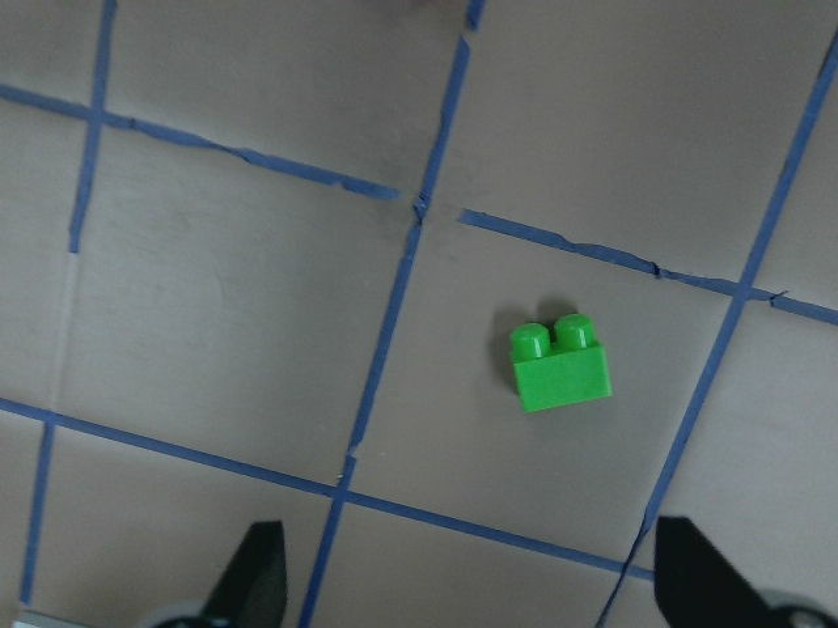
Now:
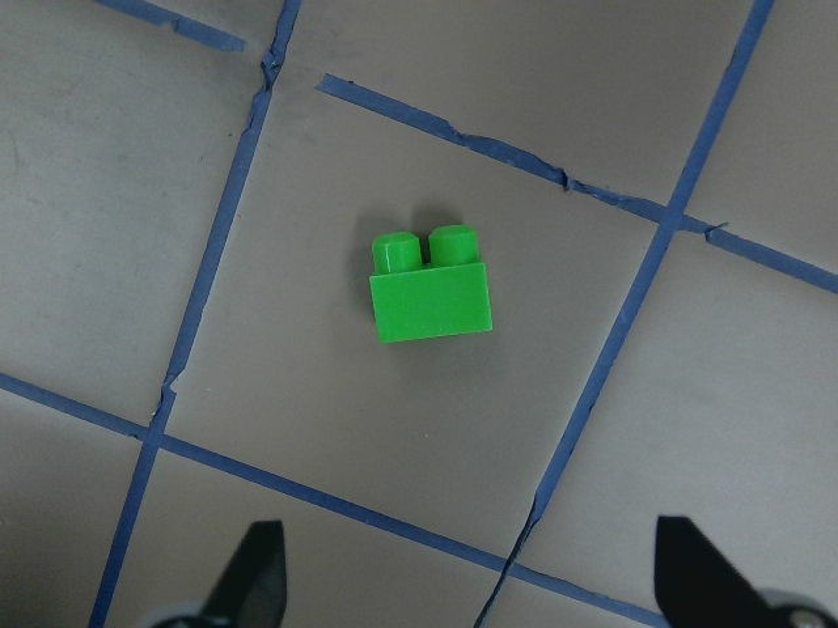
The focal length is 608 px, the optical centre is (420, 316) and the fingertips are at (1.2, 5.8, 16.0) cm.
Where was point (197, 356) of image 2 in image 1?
[371, 430]
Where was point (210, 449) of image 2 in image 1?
[384, 499]
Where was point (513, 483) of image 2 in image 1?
[627, 505]
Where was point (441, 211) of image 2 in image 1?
[560, 303]
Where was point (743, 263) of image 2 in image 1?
[801, 320]
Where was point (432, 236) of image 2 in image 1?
[558, 326]
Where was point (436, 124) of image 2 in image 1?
[552, 238]
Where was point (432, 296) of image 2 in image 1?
[563, 374]
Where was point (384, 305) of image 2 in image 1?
[526, 384]
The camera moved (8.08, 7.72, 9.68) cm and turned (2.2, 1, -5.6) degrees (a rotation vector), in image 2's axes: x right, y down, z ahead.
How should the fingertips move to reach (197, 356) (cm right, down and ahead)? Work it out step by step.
Same point in image 1: (371, 430)
Lens distortion: small
With the camera's turn undone = (371, 430) rotated by (-2.2, -1, 5.6) degrees = (348, 449)
Parallax in x = 348 − 197 = 151 px
Pixels from centre = 348 − 420 = -72 px
Depth = (focal length × move right − pixels from centre × move ahead) ÷ parallax = (608 × 8.08 − (-72) × 9.68) ÷ 151 = (4912.64 − (-696.96)) ÷ 151 = 5609.6 ÷ 151 = 37.1 cm
Right of the camera = (x − centre x) × depth ÷ focal length = (197 − 420) × 37.1 ÷ 608 = -13.6 cm
Down from the camera = (y − centre y) × depth ÷ focal length = (356 − 316) × 37.1 ÷ 608 = 2.4 cm
Offset = (right, down, depth) − fingertips = (-13.6, 2.4, 37.1) − (1.2, 5.8, 16.0) = (-14.8, -3.4, 21.1) cm
Would the fingertips close on that exact spot? no
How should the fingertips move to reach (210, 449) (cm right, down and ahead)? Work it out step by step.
Same point in image 1: (384, 499)
Lens distortion: small
With the camera's turn undone = (384, 499) rotated by (-2.2, -1, 5.6) degrees = (354, 520)
Parallax in x = 354 − 210 = 144 px
Pixels from centre = 354 − 420 = -66 px
Depth = (focal length × move right − pixels from centre × move ahead) ÷ parallax = (608 × 8.08 − (-66) × 9.68) ÷ 144 = (4912.64 − (-638.88)) ÷ 144 = 5551.52 ÷ 144 = 38.6 cm
Right of the camera = (x − centre x) × depth ÷ focal length = (210 − 420) × 38.6 ÷ 608 = -13.3 cm
Down from the camera = (y − centre y) × depth ÷ focal length = (449 − 316) × 38.6 ÷ 608 = 8.4 cm
Offset = (right, down, depth) − fingertips = (-13.3, 8.4, 38.6) − (1.2, 5.8, 16.0) = (-14.5, 2.6, 22.6) cm
Would the fingertips close on that exact spot? no
